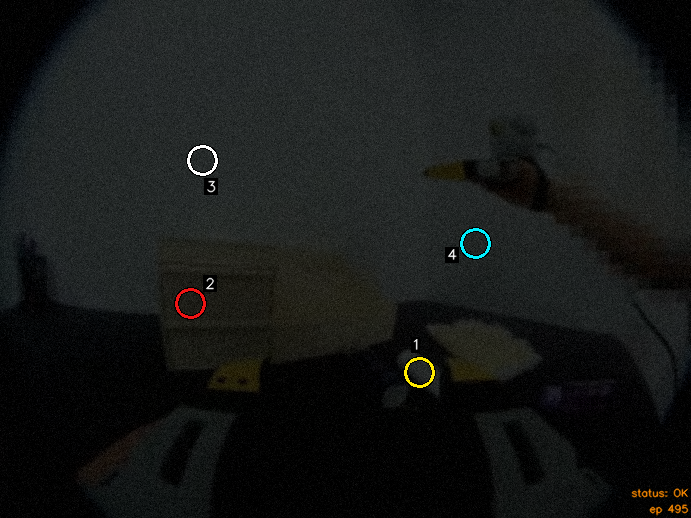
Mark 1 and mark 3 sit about 496mm from each other.
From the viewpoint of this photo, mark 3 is 340mm away.
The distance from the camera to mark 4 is 637mm.
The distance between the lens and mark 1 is 232mm.
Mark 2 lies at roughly 189mm from the camera.
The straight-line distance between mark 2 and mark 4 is 720mm.
